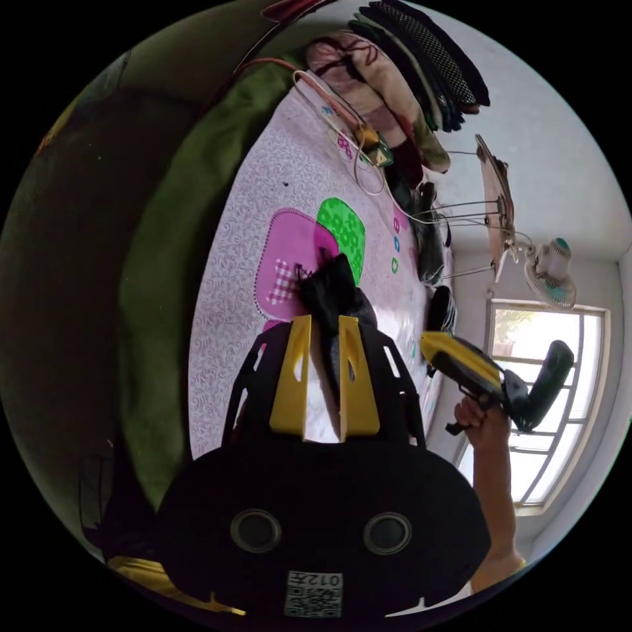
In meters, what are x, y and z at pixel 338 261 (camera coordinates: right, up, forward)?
(0.027, 0.086, 0.250)

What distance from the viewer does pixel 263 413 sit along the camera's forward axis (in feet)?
0.216

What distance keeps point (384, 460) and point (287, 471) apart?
30mm

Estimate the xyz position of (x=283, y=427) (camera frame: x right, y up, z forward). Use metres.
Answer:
(-0.013, -0.039, 0.062)

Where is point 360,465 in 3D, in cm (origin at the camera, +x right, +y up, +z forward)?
(1.3, -4.3, 4.5)

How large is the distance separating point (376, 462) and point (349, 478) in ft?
0.033

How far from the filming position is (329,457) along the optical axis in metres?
0.048

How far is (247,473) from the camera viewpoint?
1.66 inches

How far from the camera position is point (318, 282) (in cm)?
23.5

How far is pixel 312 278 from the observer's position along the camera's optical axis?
0.779 ft

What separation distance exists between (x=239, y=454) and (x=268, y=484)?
14 mm

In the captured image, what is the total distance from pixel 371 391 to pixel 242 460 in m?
0.056

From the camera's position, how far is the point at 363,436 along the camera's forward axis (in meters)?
0.061

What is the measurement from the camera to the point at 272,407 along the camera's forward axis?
6.8 cm

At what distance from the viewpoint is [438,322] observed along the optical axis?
84.6 cm

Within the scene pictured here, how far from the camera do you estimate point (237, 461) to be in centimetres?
4.5
